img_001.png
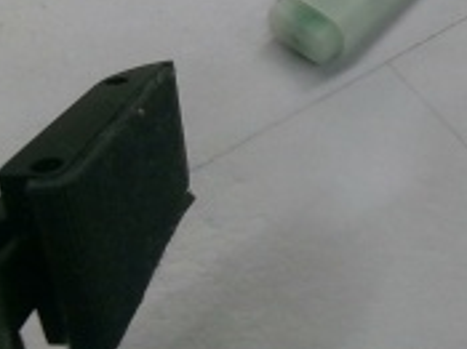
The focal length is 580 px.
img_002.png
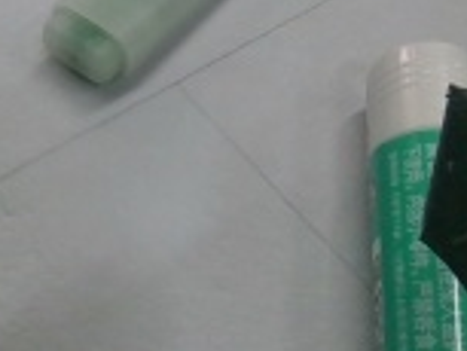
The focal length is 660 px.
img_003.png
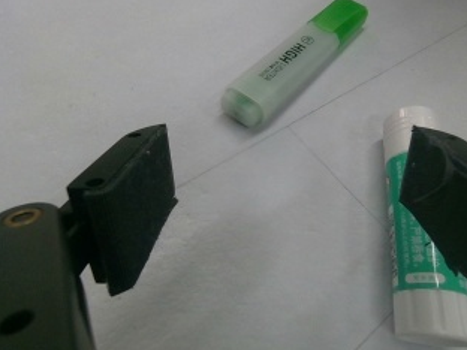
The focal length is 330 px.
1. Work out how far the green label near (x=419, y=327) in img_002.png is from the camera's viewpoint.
I'd say 12.3 cm.
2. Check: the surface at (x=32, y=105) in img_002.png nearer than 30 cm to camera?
yes
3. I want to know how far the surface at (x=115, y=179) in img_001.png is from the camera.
Approximately 8.5 cm.
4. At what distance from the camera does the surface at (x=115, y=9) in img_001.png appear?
About 17.4 cm from the camera.
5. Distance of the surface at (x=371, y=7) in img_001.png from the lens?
Looks like 15.4 cm.
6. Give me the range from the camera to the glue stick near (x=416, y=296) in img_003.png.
It's about 10.2 cm away.
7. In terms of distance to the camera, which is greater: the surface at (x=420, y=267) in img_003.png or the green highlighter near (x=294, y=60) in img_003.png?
The green highlighter near (x=294, y=60) in img_003.png is further away.
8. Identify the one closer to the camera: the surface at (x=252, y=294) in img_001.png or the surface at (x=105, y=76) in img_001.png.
The surface at (x=252, y=294) in img_001.png is closer.
